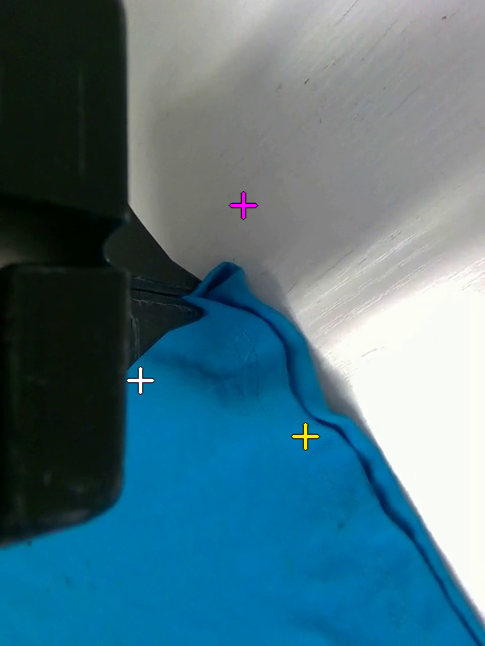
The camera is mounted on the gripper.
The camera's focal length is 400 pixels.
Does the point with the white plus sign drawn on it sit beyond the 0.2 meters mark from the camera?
no

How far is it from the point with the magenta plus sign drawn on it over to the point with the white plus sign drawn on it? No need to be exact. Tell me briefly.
roughly 0.09 meters

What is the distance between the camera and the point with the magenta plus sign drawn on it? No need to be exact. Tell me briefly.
Around 0.13 meters.

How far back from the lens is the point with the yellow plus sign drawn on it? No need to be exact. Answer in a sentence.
It's 0.13 meters away.

